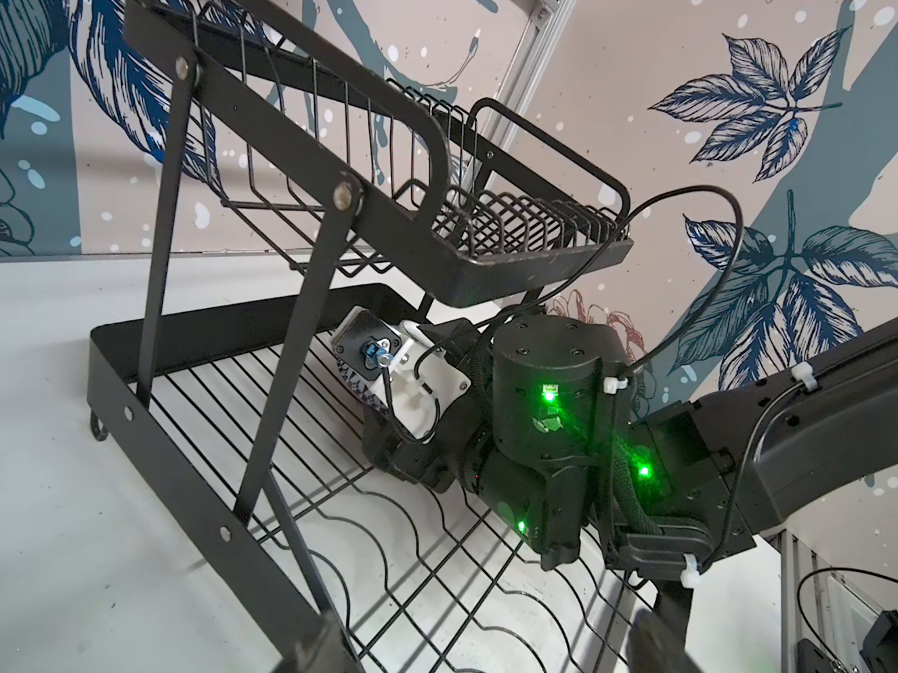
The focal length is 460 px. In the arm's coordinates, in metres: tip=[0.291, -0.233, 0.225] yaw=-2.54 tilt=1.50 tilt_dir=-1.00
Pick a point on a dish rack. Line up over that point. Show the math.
Dish rack: at (486, 670)
Going straight down, the gripper lands: below the image
Offset right in the image ~ 0.098 m
Offset up in the image ~ 0.104 m
Image right, in the arm's axes = (cos(yaw), sin(yaw)) = (cos(-2.54), sin(-2.54)) = (-0.824, -0.566)
Image up, in the arm's axes = (-sin(yaw), cos(yaw)) = (0.566, -0.824)
Move = offset right * image right + offset up * image up = 0.098 * (-0.824, -0.566) + 0.104 * (0.566, -0.824) = (-0.022, -0.141) m
Goal = tip + move = (0.291, -0.233) + (-0.022, -0.141) = (0.269, -0.374) m
Distance to move = sqrt((-0.022)**2 + (-0.141)**2) = 0.143 m
Already lined up (within 0.02 m)? 0.143 >= 0.02, so no
